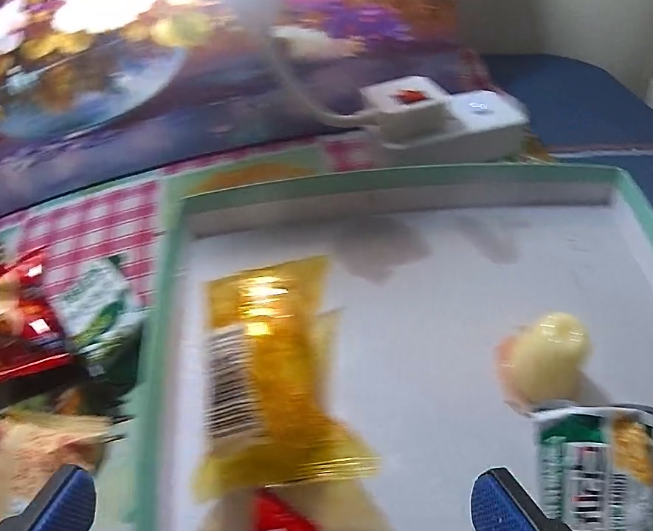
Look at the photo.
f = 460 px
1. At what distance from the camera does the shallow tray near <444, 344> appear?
Approx. 21.8 centimeters.
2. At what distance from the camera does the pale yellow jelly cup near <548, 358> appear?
Approx. 17.6 centimeters.
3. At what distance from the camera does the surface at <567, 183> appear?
Approx. 26.7 centimeters.
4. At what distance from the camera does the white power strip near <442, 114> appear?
Approx. 27.4 centimeters.
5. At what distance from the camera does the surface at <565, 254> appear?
Approx. 25.0 centimeters.
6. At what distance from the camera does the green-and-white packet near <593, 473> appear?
Approx. 14.6 centimeters.
